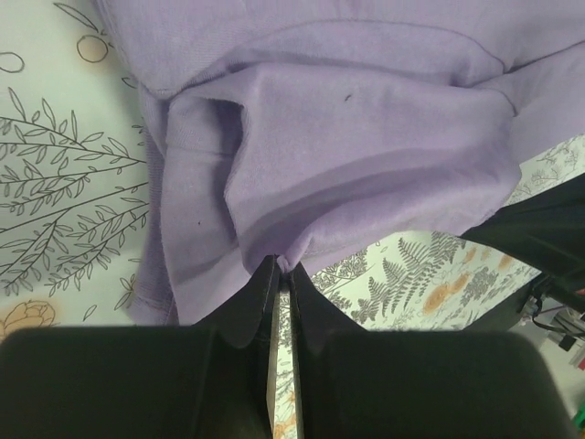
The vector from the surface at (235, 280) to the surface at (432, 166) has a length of 13.1 cm.
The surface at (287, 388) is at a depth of 28.7 cm.
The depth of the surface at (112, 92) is 12.0 cm.
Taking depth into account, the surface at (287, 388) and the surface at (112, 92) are 25.0 cm apart.
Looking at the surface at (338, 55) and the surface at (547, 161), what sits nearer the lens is the surface at (338, 55).
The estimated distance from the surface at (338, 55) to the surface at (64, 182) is 11.8 cm.
